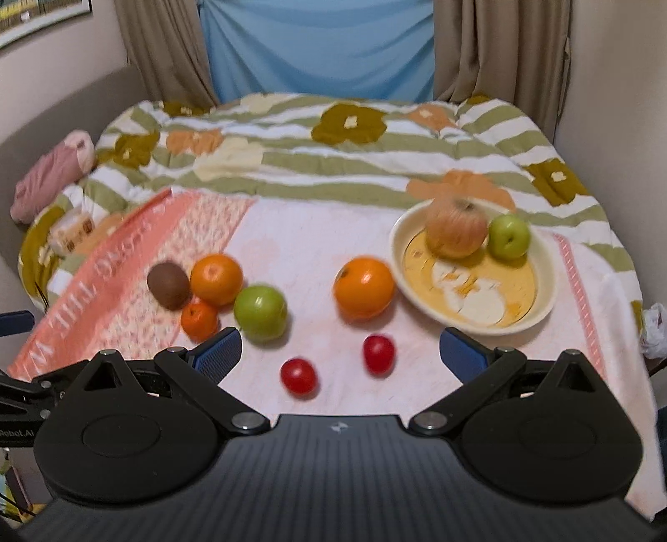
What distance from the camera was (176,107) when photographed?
4.114 ft

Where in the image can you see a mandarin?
(199, 320)

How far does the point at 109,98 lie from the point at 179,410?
162.8cm

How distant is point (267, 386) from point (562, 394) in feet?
0.81

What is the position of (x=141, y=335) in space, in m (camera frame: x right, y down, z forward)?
(-0.222, 0.090, 0.294)

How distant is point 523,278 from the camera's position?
0.31m

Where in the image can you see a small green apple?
(509, 238)

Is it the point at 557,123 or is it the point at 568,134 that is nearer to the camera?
the point at 568,134

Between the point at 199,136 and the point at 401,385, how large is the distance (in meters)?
1.10

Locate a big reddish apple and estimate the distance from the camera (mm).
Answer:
[457, 227], 302 mm

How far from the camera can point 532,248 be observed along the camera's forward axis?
12.87 inches

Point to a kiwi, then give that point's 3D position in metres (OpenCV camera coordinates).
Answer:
[168, 284], at (-0.189, 0.031, 0.310)

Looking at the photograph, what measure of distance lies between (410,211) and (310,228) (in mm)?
129

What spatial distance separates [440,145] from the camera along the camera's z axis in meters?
0.83

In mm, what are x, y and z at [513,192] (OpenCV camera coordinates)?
(458, -166, 708)

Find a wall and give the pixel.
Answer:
[617, 125]

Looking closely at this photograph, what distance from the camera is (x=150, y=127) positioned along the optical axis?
42.56 inches

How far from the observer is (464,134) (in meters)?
0.93

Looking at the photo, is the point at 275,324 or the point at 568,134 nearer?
the point at 275,324

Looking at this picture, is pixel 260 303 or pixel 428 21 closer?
pixel 260 303

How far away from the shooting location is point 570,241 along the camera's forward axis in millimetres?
352

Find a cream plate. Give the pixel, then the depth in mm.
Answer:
(542,300), 275 mm

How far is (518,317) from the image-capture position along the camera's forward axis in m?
0.28
